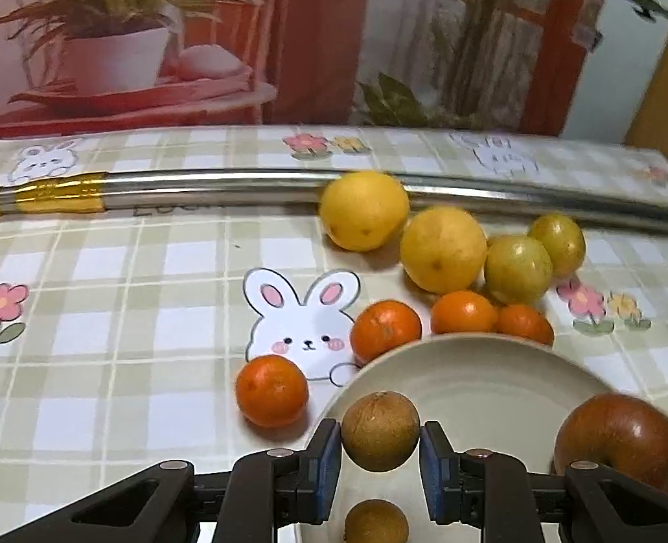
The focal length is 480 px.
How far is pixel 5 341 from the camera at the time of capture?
9.61 inches

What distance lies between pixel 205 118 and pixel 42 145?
0.25 metres

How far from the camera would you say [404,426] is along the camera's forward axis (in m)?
0.12

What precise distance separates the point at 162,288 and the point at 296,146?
203 mm

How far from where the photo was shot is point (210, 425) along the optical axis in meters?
0.23

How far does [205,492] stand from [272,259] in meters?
0.23

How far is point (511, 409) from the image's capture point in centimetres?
23.4

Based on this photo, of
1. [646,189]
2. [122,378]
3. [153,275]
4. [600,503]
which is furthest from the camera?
[646,189]

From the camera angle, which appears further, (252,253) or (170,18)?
(170,18)

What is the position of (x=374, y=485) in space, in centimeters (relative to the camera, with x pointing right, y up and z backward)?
(1.7, -9.7, -20.5)

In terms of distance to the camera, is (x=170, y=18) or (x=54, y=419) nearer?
(x=54, y=419)

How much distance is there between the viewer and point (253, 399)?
0.21 metres

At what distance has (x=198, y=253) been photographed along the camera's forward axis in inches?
12.34

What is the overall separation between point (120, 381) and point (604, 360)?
293 mm

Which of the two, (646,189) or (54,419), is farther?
(646,189)

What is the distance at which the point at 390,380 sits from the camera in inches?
8.99

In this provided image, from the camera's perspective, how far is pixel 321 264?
0.32 meters

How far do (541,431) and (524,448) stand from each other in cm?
1.5

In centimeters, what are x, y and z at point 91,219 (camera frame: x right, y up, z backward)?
(-18.2, 4.2, -33.2)

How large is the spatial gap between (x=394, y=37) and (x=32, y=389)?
59.5cm

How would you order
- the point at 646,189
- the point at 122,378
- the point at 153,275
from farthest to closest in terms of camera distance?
1. the point at 646,189
2. the point at 153,275
3. the point at 122,378

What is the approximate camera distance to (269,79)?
2.009 ft

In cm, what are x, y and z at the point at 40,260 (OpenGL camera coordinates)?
(-20.6, 1.2, -29.5)
